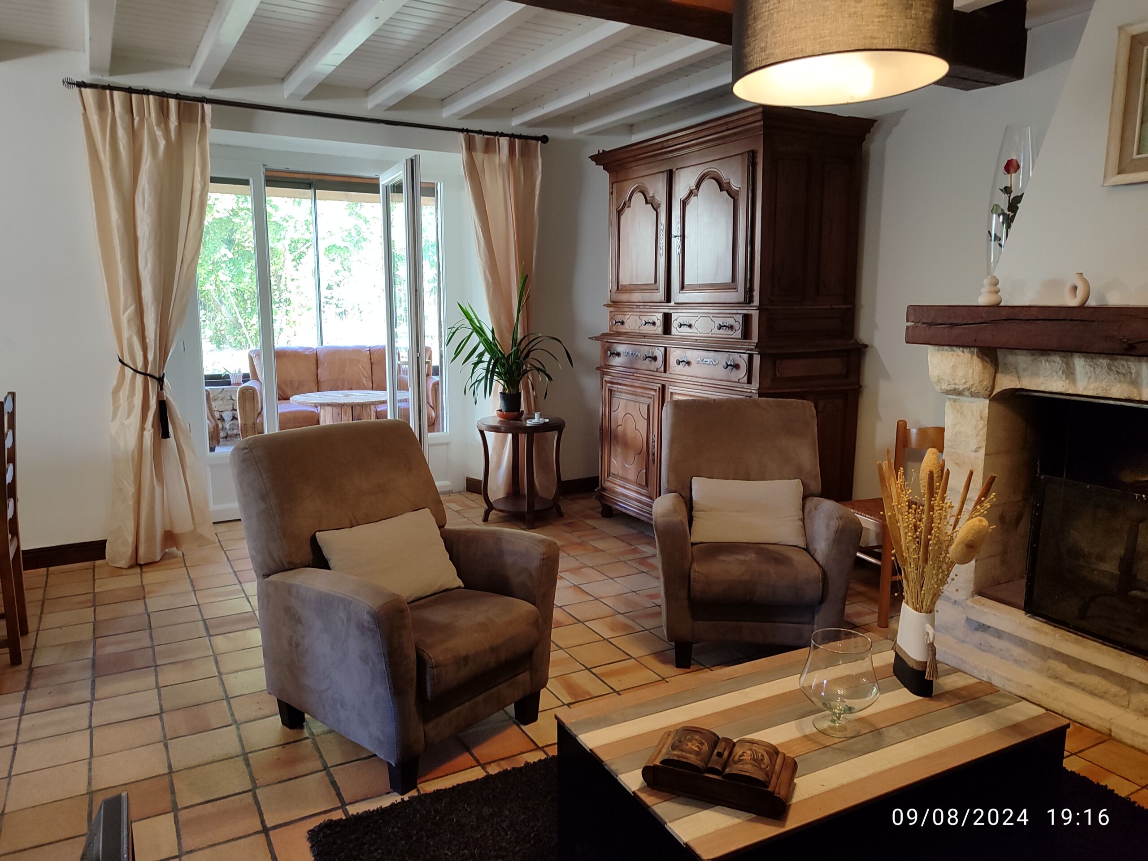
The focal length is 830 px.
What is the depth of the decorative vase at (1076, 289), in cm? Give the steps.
Edges: (1078, 272), (1078, 306)
Real span ≈ 11.6 cm
Span in pixels = 306 − 272 = 34 px
Depth = focal length × real span ÷ span in pixels = 830 × 11.6 ÷ 34 = 283.2 cm
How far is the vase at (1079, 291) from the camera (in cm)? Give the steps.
Edges: (1078, 272), (1078, 306)
Real span ≈ 11.6 cm
Span in pixels = 306 − 272 = 34 px
Depth = focal length × real span ÷ span in pixels = 830 × 11.6 ÷ 34 = 283.2 cm
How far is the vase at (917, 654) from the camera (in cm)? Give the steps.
Edges: (915, 610), (915, 694)
Real span ≈ 21.6 cm
Span in pixels = 694 − 610 = 84 px
Depth = focal length × real span ÷ span in pixels = 830 × 21.6 ÷ 84 = 213.4 cm
